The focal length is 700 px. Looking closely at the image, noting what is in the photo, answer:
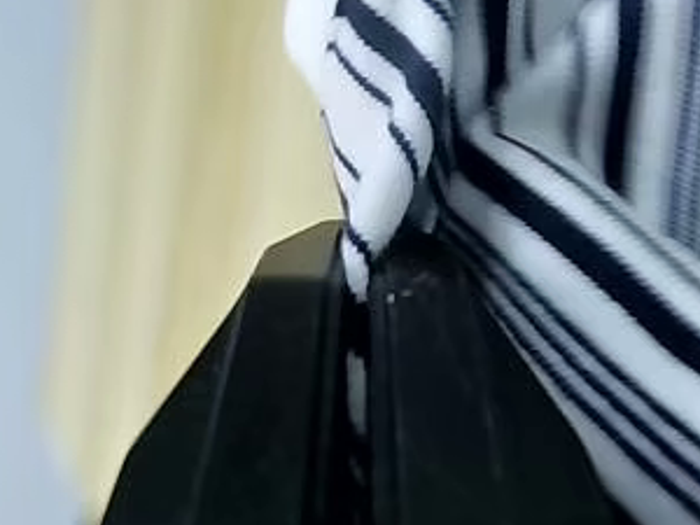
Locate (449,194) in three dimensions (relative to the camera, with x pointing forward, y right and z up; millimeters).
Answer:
(85, 12, 8)

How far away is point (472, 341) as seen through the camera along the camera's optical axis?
0.218ft

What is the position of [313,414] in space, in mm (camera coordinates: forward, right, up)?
(62, -3, -13)

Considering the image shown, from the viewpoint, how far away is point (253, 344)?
0.219ft

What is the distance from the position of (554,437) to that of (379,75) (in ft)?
0.141

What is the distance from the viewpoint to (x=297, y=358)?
66 mm

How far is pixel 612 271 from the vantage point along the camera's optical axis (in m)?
0.082

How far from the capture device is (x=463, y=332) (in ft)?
0.221

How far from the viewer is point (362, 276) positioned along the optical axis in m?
0.076

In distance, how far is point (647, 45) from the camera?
0.095 metres

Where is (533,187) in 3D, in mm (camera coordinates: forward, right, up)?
(85, 22, 9)

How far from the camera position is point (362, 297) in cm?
7.5

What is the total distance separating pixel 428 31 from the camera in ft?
0.254
